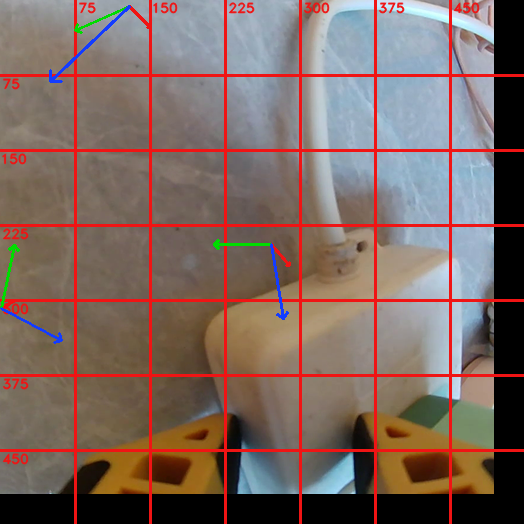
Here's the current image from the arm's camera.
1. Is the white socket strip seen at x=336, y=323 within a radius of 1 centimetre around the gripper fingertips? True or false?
false
